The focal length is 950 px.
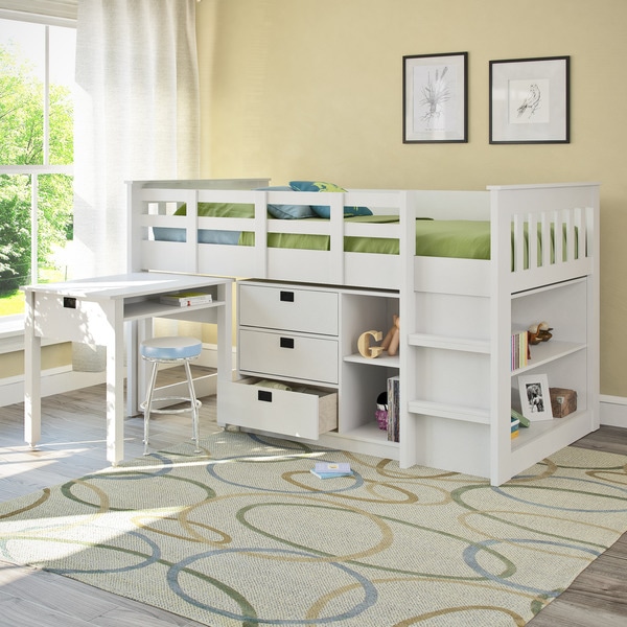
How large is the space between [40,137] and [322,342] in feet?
6.18

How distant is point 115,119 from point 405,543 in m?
2.66

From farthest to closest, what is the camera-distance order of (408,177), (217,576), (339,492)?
(408,177) > (339,492) > (217,576)

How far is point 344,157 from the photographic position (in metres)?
4.64

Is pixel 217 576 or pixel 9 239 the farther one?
pixel 9 239

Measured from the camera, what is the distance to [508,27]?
4.09 metres

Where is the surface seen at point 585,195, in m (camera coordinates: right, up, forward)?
(1.08, 0.47, 3.78)

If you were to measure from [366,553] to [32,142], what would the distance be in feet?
9.21

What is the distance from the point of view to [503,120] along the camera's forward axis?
4137mm

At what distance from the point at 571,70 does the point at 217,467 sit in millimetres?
2172

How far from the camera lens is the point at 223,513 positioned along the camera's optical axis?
2936mm

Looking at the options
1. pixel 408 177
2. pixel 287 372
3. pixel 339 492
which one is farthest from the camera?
pixel 408 177

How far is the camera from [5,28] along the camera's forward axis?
4359 millimetres

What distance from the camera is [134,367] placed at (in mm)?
4094

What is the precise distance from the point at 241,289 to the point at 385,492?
1.10 m

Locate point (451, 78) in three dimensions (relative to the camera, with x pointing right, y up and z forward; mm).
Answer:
(617, 1045, 4250)

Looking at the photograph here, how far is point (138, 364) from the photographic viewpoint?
410 centimetres

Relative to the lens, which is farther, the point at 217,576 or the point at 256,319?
the point at 256,319

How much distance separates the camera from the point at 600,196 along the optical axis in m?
3.95

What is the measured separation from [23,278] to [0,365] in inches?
21.3

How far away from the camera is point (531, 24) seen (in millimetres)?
4035

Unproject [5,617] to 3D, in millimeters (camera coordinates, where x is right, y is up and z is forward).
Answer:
(-731, -721, 2266)

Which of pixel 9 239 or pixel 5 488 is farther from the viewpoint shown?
pixel 9 239
